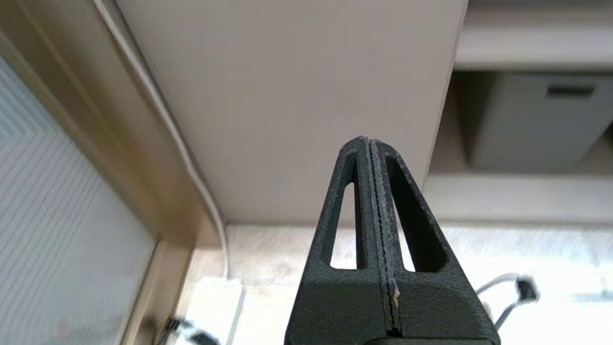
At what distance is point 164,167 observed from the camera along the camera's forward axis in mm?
699

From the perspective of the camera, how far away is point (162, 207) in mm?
777

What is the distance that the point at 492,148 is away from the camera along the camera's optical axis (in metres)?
0.808

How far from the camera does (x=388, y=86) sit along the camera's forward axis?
545 millimetres

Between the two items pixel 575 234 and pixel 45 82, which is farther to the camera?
pixel 575 234

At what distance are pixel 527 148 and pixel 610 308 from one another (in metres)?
0.395

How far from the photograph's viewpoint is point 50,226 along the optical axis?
514 mm

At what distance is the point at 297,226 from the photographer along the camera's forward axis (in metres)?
0.890

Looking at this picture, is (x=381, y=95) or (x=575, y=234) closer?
(x=381, y=95)

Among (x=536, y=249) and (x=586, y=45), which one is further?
(x=536, y=249)

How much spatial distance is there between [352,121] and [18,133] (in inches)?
16.54

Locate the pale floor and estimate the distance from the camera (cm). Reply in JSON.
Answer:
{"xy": [265, 325], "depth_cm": 78.9}

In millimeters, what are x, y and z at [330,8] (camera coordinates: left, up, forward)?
(-30, 191, 457)

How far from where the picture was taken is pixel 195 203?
0.798m

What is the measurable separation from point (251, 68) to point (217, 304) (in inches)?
19.77

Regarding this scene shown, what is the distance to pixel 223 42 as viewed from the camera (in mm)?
511

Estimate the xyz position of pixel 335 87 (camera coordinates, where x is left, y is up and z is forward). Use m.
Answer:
(-0.043, 0.119, 0.555)

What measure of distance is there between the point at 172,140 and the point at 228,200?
24.2cm
